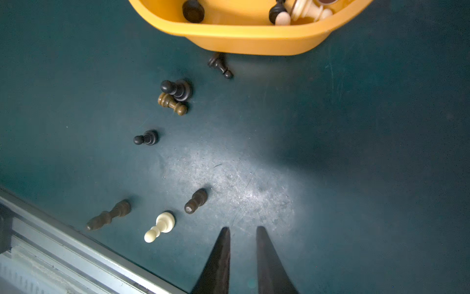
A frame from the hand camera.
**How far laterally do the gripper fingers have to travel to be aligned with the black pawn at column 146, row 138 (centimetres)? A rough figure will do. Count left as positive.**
10

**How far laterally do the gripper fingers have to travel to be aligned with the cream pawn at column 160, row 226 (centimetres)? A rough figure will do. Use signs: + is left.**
9

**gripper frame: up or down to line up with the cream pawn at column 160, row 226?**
down

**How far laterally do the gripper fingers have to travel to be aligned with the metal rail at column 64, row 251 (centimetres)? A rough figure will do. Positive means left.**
25

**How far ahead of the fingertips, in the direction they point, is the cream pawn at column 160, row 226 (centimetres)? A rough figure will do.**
6

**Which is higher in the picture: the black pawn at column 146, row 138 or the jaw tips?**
the black pawn at column 146, row 138

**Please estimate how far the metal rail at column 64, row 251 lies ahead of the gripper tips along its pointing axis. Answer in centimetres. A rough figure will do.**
8

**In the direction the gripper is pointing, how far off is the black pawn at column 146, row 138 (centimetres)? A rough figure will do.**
10

